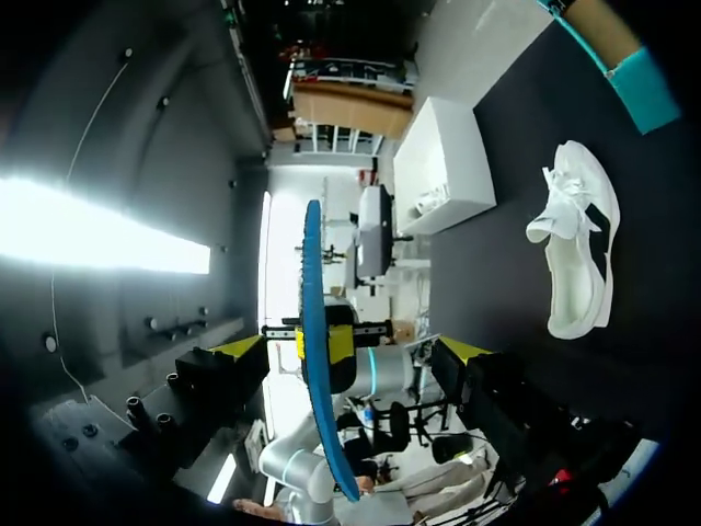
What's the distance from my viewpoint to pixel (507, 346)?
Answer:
Approximately 40.5 centimetres.
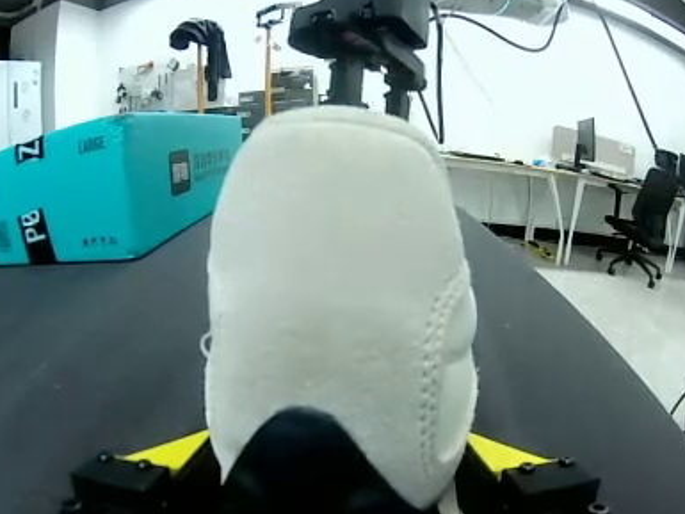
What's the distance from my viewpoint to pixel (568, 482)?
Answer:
Approximately 5.7 centimetres.
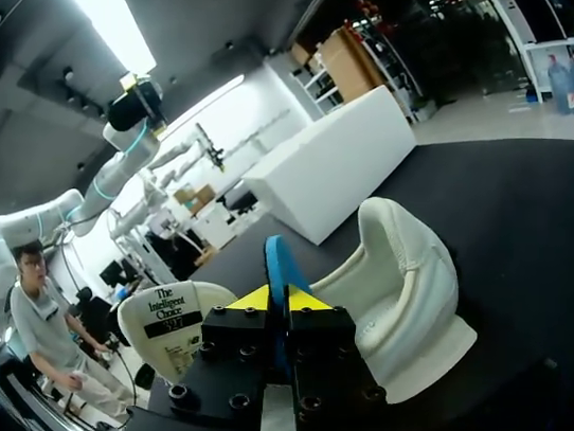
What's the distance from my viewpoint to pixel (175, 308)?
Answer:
Approximately 10.8 centimetres.
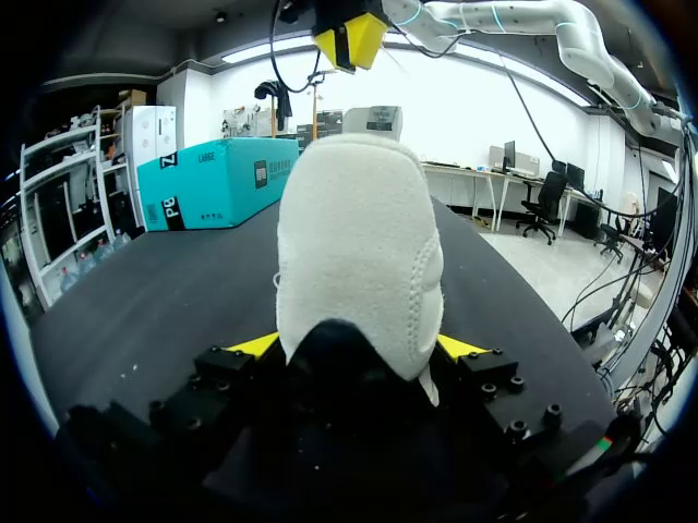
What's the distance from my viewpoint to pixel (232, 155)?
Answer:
Approximately 32.1 centimetres.
